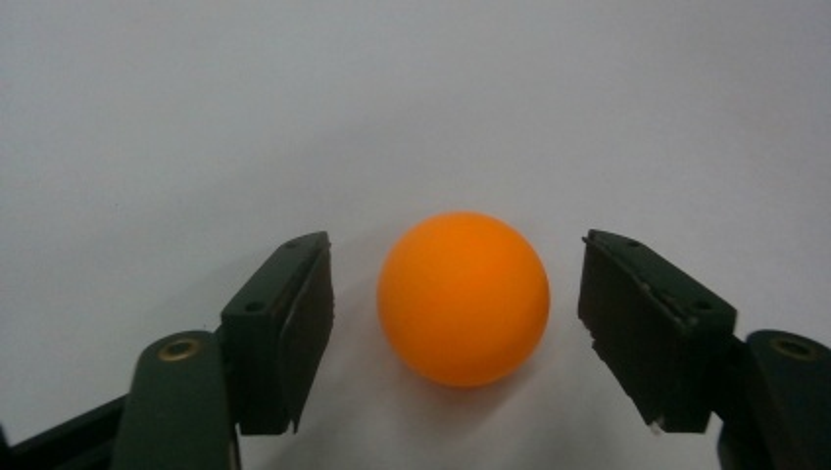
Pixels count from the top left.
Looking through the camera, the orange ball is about 8.6 cm away.
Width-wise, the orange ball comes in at 3.9 cm.
